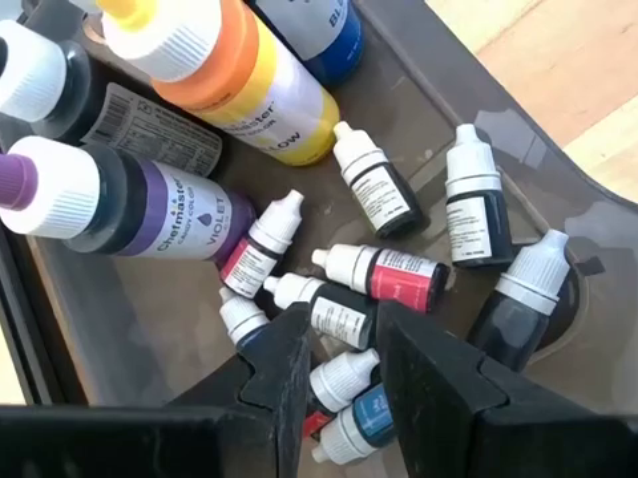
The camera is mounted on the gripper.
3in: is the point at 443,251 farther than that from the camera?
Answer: yes
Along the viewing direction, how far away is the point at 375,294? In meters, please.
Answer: 0.154m from the camera.
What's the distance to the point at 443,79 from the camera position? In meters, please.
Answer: About 0.171m from the camera.
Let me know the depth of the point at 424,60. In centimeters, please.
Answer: Looks like 17.4cm.
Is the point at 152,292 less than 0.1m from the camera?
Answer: no
